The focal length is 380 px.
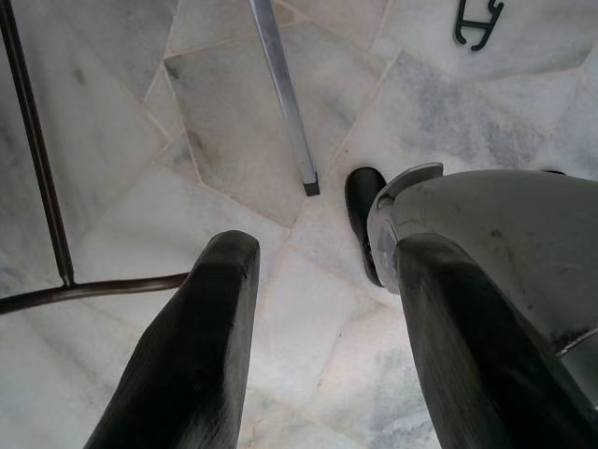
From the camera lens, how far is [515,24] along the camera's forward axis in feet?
1.897

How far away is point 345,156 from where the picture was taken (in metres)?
0.615

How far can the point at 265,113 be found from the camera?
0.614 metres

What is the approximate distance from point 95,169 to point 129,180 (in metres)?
0.061

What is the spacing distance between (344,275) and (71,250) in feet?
1.575

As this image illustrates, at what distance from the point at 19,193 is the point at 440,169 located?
0.698 meters

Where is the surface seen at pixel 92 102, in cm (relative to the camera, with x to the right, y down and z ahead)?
(-35.1, -20.7, 63.0)

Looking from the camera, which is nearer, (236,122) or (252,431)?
(236,122)

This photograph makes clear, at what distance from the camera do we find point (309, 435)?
682mm

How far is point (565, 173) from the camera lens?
23.76 inches

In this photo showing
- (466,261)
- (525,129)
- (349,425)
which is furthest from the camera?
(349,425)

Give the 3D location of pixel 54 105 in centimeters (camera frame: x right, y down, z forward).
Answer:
(-41.7, -20.4, 63.4)

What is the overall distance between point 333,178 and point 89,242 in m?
0.439

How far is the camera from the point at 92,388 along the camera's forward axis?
700 millimetres

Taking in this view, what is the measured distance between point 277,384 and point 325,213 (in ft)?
1.033

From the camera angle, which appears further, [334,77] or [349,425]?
[349,425]

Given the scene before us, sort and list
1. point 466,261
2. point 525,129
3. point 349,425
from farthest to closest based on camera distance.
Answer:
point 349,425, point 525,129, point 466,261

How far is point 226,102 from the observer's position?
0.616 meters

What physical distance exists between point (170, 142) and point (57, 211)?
0.656 ft

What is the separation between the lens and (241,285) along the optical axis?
7.2 cm

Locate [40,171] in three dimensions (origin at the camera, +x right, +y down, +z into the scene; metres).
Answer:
(-0.359, -0.075, 0.517)

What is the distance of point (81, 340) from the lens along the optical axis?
0.687 metres

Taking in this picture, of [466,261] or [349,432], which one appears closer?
[466,261]
